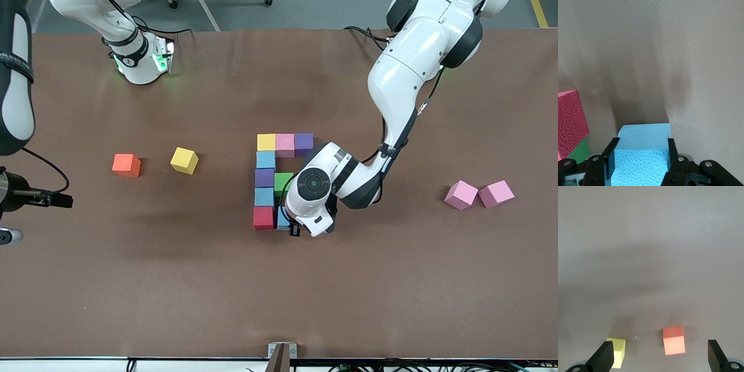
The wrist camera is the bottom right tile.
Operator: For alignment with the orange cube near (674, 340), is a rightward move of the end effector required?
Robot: yes
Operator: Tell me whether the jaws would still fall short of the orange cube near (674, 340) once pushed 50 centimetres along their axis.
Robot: no
